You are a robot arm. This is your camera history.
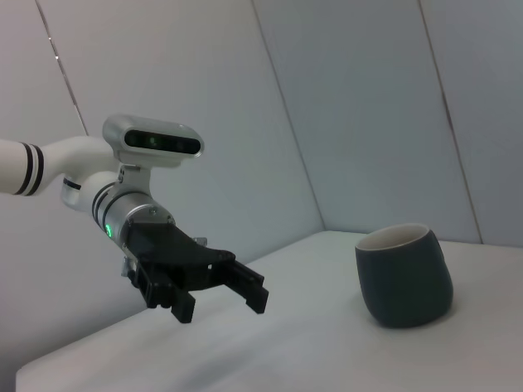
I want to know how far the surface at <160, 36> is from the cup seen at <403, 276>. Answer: 62.2 cm
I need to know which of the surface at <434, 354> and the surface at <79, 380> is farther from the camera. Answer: The surface at <79, 380>
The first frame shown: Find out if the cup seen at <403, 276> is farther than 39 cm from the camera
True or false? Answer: True
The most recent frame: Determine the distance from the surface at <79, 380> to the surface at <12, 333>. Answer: 21.9 cm
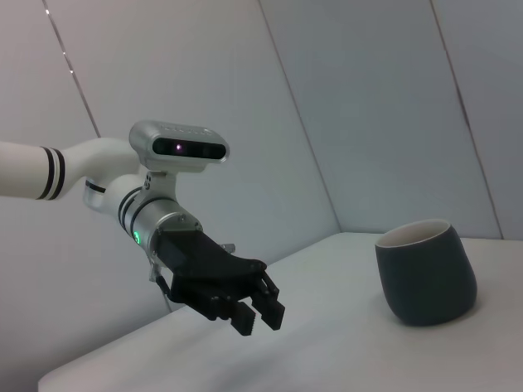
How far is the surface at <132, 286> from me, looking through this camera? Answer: 86.5 cm
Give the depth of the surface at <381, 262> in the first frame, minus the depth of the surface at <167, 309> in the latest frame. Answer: -37.8 cm
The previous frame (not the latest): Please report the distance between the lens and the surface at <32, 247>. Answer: 81.1 cm
